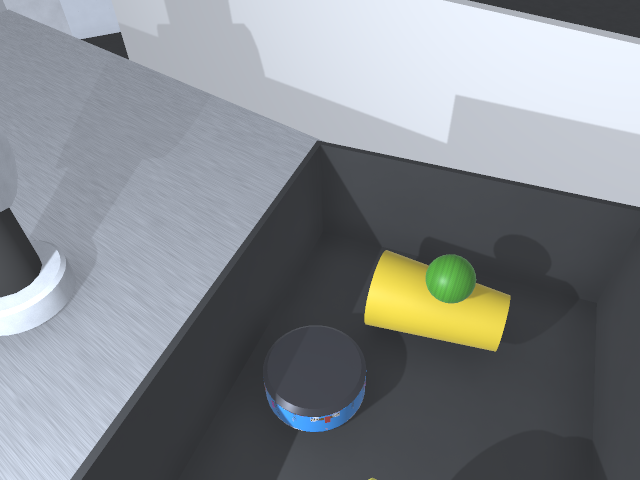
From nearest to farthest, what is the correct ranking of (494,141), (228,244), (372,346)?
(372,346) → (228,244) → (494,141)

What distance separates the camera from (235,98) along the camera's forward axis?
121.1 centimetres

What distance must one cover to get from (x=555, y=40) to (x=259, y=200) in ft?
1.502

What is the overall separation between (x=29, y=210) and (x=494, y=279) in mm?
552

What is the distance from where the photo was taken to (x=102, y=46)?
10.505 feet

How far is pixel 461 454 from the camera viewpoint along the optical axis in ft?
1.292

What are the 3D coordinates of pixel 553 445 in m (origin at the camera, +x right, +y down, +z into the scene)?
(0.183, 0.161, 0.397)

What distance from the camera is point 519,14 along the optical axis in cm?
70.9

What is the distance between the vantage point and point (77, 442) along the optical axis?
0.412m

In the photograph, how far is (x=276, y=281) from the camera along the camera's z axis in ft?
1.567

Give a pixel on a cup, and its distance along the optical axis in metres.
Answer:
(429, 315), 0.427 metres

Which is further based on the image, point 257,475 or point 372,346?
point 372,346

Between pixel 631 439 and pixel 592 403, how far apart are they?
10.0cm

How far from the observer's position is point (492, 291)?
43.2cm

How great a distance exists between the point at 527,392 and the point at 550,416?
25 mm

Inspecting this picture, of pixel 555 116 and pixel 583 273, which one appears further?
pixel 555 116

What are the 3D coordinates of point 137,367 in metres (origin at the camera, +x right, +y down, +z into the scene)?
(-0.166, 0.116, 0.461)

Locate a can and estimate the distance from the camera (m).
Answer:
(314, 378), 0.405 m

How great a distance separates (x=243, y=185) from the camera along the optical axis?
0.648 metres
